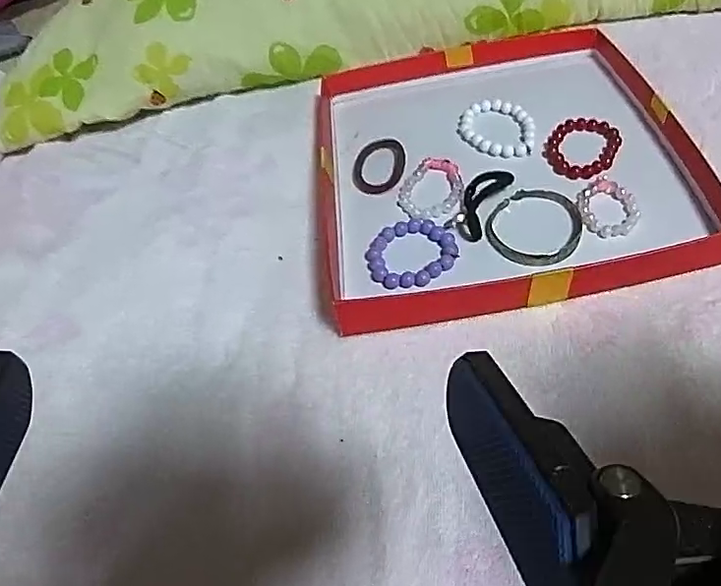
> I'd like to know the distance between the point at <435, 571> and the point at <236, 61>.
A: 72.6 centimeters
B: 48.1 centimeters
B
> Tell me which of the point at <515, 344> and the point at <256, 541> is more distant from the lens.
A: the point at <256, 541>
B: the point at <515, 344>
B
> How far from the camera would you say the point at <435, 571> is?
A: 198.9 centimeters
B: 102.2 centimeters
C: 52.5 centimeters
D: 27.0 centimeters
D
